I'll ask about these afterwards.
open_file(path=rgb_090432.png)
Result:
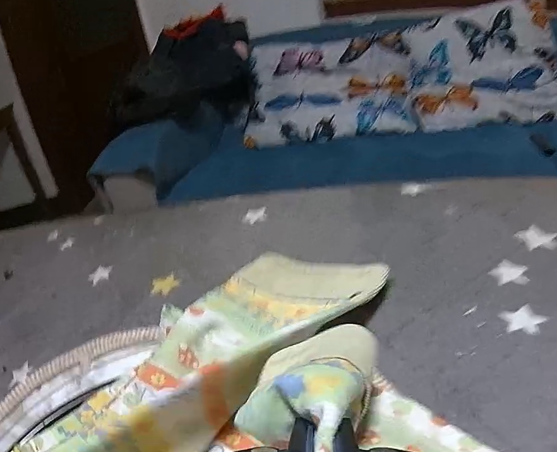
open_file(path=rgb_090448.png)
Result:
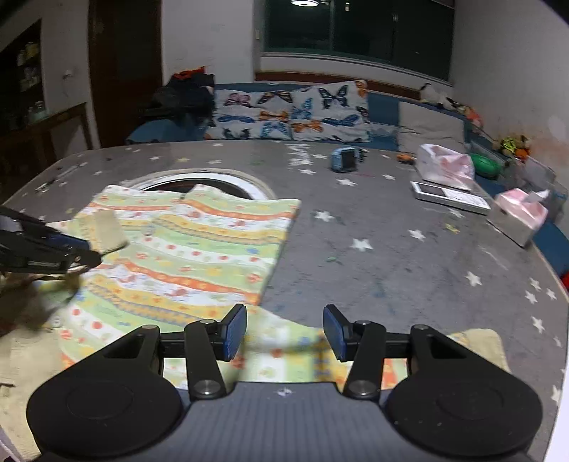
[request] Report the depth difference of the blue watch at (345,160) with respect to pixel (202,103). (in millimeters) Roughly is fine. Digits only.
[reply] -1127
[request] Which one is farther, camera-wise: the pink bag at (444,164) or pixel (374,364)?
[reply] pink bag at (444,164)
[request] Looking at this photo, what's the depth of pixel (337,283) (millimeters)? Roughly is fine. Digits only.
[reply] 246
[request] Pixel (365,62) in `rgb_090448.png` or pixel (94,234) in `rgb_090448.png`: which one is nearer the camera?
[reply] pixel (94,234) in `rgb_090448.png`
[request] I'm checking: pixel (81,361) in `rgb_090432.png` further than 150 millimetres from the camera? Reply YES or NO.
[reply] YES.
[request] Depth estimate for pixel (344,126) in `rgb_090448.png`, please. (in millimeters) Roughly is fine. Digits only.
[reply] 1687
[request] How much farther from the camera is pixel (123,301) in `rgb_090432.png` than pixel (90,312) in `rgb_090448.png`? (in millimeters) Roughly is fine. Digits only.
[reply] 151
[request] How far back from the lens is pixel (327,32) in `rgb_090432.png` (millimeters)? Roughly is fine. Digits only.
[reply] 1689
